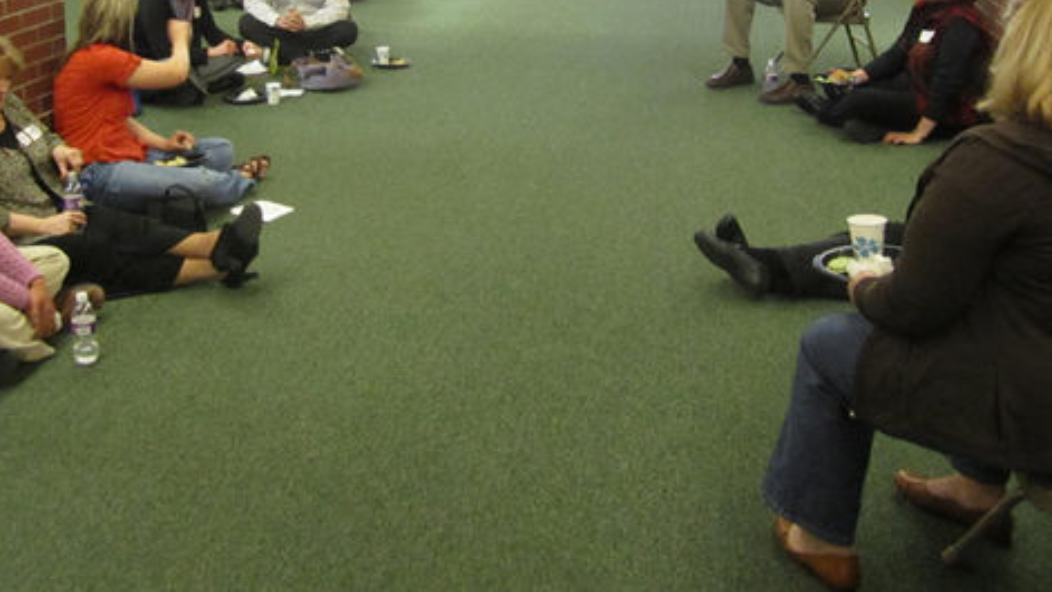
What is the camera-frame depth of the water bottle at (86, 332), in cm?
384.8
